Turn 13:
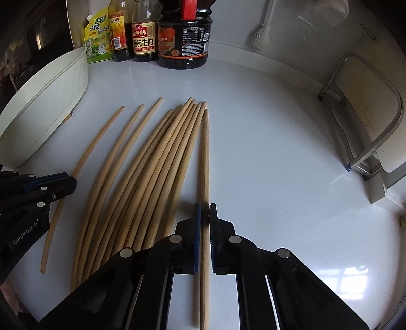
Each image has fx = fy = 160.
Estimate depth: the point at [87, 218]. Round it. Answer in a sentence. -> The camera sees the point at [87, 218] at a depth of 11 cm.
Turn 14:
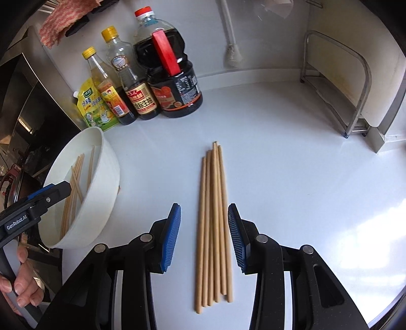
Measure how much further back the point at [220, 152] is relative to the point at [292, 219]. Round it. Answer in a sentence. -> In this image, the point at [220, 152] is behind the point at [292, 219] by roughly 8 cm.
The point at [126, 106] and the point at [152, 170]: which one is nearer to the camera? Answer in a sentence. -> In this photo, of the point at [126, 106] and the point at [152, 170], the one closer to the camera is the point at [152, 170].
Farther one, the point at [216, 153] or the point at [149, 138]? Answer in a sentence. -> Between the point at [216, 153] and the point at [149, 138], the object deeper in the scene is the point at [149, 138].
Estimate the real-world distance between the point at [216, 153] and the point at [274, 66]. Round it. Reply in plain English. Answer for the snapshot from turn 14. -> Straight-line distance, the point at [216, 153] to the point at [274, 66]: 30 cm.
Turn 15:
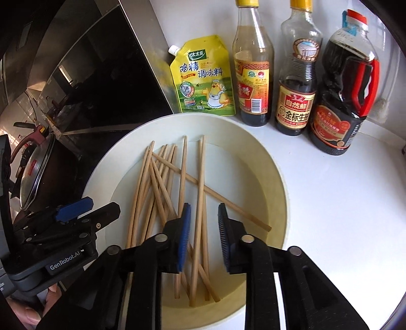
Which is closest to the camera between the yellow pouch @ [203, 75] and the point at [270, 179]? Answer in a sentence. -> For the yellow pouch @ [203, 75] versus the point at [270, 179], closer to the camera is the point at [270, 179].
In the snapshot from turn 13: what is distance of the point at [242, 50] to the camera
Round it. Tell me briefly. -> The scene depth at the point at [242, 50] is 26 cm.
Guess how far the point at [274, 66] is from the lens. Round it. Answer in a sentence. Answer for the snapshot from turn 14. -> In camera coordinates, the point at [274, 66] has a depth of 30 cm.
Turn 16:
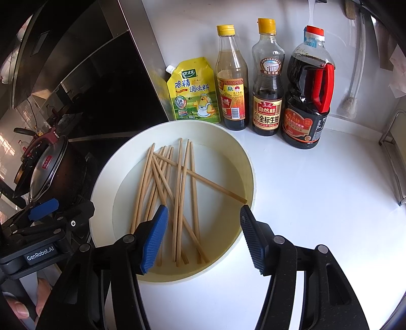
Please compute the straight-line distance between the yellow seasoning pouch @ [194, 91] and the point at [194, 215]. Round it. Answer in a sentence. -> The distance of the yellow seasoning pouch @ [194, 91] from the point at [194, 215] is about 29 cm.
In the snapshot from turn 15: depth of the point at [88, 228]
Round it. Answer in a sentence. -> The z-distance from the camera to the point at [88, 228] is 10 cm.
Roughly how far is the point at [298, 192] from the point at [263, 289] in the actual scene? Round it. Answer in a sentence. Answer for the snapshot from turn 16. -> Going straight from the point at [298, 192] to the point at [263, 289] covers 18 cm.
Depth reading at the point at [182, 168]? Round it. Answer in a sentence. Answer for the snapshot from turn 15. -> The z-distance from the camera to the point at [182, 168] is 23 cm.
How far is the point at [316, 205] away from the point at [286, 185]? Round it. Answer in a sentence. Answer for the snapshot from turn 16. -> As the crow flies, the point at [316, 205] to the point at [286, 185] is 7 cm.
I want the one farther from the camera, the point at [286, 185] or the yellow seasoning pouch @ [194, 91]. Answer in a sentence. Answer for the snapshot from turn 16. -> Between the point at [286, 185] and the yellow seasoning pouch @ [194, 91], the greater distance from the camera belongs to the yellow seasoning pouch @ [194, 91].
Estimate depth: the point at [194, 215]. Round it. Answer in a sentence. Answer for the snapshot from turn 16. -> The camera is separated from the point at [194, 215] by 24 cm.
